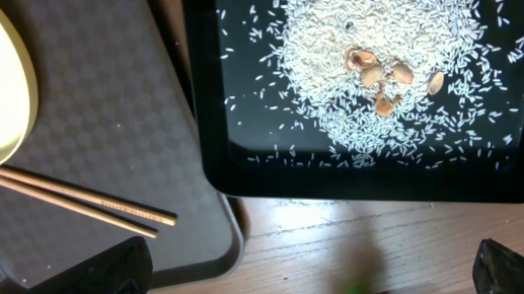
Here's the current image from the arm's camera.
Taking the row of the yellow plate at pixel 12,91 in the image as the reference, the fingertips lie below it.
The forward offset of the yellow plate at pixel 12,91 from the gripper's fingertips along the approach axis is 206 millimeters.
